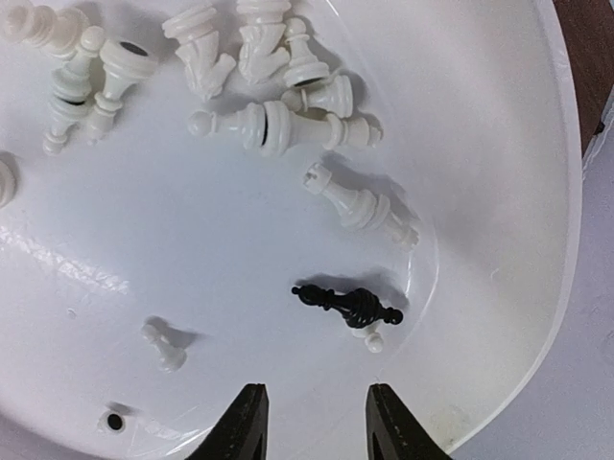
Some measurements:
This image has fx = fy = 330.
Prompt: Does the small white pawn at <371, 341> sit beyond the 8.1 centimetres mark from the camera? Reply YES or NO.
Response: YES

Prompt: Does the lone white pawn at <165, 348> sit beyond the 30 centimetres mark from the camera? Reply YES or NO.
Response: NO

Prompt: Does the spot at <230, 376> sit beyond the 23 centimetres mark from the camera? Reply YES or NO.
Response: NO

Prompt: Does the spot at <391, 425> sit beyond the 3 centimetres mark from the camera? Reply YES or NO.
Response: YES

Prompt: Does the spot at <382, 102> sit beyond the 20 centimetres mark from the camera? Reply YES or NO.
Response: NO

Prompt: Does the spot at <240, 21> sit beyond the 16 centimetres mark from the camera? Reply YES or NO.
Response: NO

